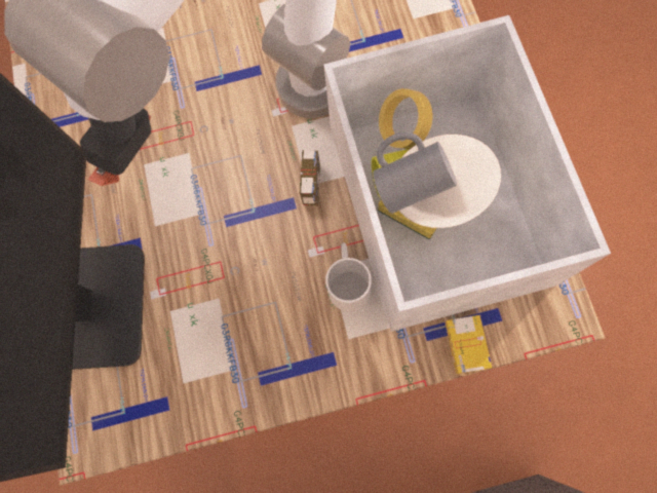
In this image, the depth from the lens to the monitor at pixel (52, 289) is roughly 856 millimeters.
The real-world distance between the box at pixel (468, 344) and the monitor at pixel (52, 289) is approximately 668 millimeters.
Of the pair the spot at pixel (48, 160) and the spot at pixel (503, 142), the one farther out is the spot at pixel (503, 142).
